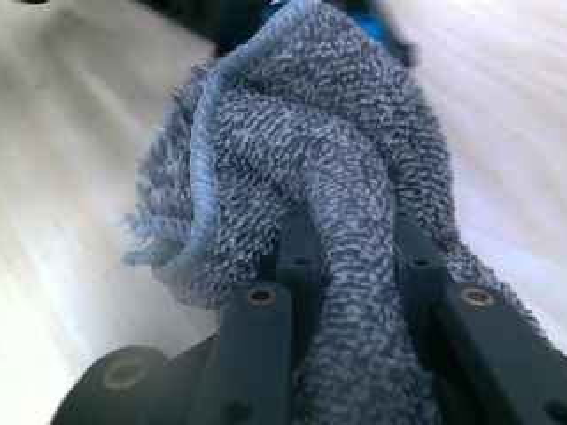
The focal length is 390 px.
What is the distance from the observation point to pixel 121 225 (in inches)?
5.95

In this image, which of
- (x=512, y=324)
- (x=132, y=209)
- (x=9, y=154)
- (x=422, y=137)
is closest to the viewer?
(x=512, y=324)

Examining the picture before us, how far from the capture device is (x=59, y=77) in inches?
7.59

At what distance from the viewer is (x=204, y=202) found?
0.281 feet

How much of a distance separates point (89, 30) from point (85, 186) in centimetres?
9.2

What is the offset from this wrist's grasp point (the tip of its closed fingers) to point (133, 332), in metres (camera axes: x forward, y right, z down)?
(0.022, -0.067, 0.034)

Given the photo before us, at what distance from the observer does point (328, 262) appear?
65 millimetres

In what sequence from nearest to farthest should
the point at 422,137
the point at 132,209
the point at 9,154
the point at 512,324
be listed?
the point at 512,324 < the point at 422,137 < the point at 132,209 < the point at 9,154

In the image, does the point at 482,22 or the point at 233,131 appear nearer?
the point at 233,131

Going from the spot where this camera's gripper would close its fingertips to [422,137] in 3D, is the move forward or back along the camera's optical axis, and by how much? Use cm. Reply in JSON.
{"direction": "back", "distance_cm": 3.2}

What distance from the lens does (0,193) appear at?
0.172m

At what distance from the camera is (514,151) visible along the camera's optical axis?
125 millimetres

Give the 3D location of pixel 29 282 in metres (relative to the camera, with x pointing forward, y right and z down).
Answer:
(0.151, -0.095, 0.026)

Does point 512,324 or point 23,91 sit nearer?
point 512,324

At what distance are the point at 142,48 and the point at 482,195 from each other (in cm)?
16.4

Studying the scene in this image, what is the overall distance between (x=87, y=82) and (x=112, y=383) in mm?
171

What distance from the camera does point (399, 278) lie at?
6.4cm

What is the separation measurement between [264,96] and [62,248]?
0.112 m

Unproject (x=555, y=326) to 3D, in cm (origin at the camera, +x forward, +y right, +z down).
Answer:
(10.3, 7.7, 3.2)

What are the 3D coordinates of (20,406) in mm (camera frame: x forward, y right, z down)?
(133, -87, 64)

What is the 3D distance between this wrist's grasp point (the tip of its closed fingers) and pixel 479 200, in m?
0.049

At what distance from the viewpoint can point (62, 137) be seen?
0.177 m

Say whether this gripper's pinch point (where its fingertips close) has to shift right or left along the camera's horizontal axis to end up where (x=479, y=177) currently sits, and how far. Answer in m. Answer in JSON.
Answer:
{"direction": "right", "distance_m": 0.049}

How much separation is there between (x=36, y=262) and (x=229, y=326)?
0.437 feet

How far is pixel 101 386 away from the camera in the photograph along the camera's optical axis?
0.175 ft

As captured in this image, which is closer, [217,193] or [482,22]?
[217,193]

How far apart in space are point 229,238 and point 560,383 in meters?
0.063
